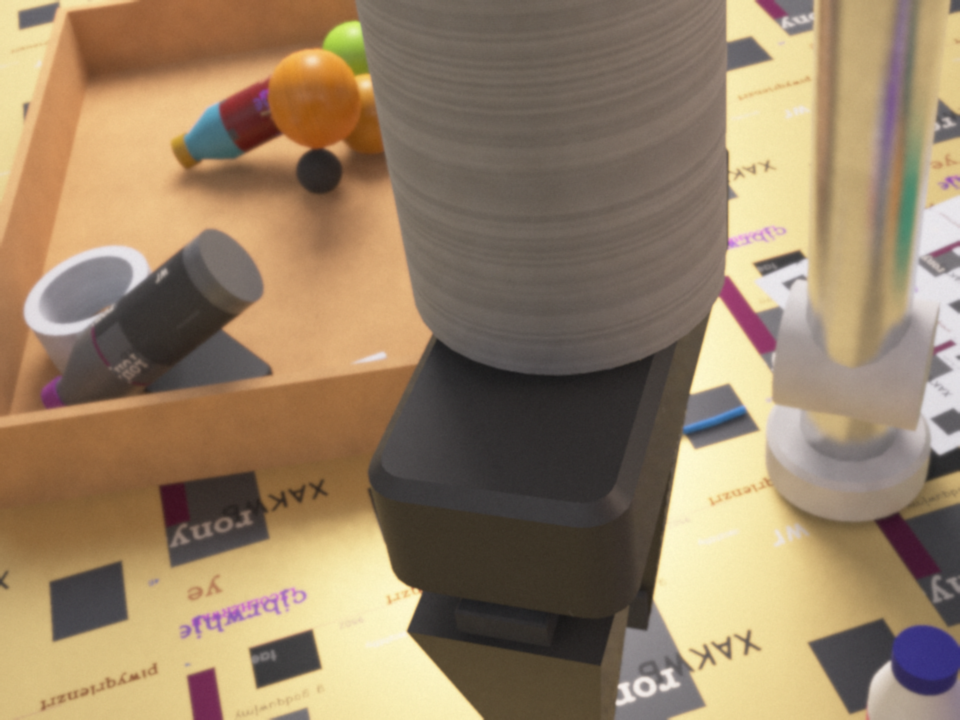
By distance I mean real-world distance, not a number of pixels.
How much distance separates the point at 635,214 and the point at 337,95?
88.9 cm

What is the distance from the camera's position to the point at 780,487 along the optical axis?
2.750ft

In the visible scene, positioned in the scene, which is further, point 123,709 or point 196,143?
point 196,143

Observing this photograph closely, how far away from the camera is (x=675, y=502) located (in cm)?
85.1

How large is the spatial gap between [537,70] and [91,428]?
0.74 m

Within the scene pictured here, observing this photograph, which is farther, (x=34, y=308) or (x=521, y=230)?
(x=34, y=308)

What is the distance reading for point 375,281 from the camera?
1.05m

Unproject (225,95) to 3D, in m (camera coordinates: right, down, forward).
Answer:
(-0.248, -0.257, 1.291)

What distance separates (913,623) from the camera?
76.4cm

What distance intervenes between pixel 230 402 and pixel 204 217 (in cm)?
31.8

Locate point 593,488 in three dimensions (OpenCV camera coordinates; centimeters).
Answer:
(1.8, 2.0, 20.5)

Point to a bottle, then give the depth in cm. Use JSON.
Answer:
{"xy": [159, 322], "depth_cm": 87.6}

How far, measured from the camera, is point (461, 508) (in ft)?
0.68

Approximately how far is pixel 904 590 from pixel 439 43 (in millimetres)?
674

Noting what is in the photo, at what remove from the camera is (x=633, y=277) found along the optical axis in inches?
8.26

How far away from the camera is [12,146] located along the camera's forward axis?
1.27 m

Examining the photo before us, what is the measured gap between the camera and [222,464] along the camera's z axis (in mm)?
909

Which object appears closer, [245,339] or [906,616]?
[906,616]
